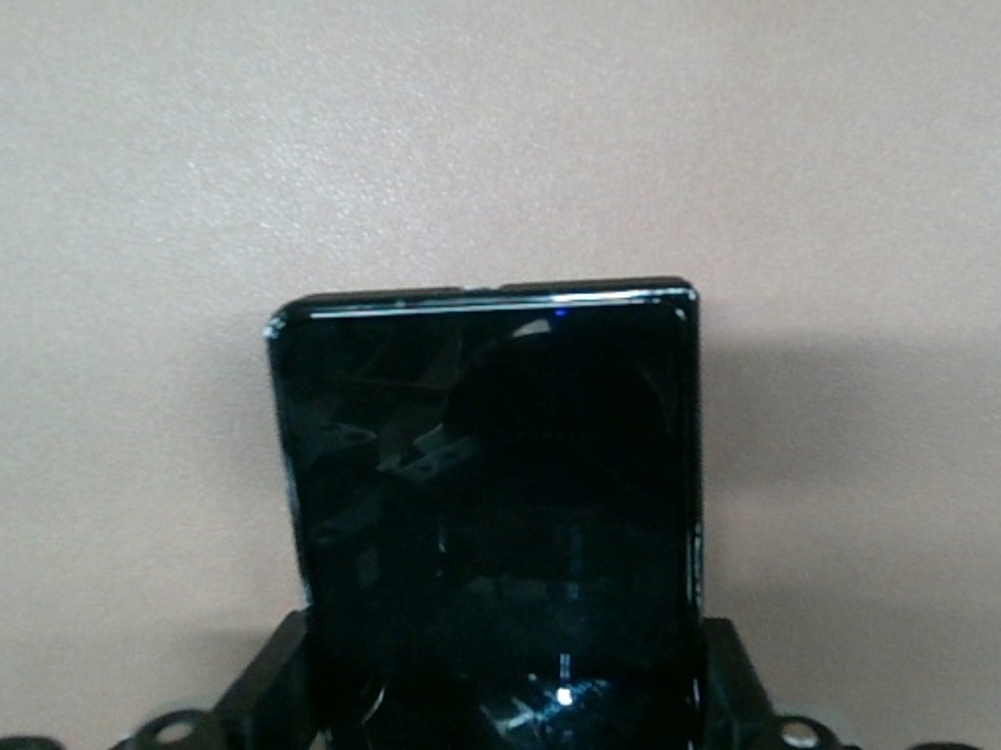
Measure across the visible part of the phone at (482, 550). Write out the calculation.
Actual size ≈ 7.3 cm
Edge pixels: (298, 555), (699, 545)
Size in pixels = √((699 − 298)² + (555 − 545)²) = 401 px
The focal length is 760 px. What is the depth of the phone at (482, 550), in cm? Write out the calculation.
Depth = focal length × actual size / size in pixels = 760 × 7.3 / 401 = 13.8 cm
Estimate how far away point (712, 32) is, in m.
0.15
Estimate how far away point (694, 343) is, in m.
0.13
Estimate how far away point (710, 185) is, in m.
0.15
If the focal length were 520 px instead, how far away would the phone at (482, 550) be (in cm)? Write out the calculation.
Depth = focal length × actual size / size in pixels = 520 × 7.3 / 401 = 9.5 cm
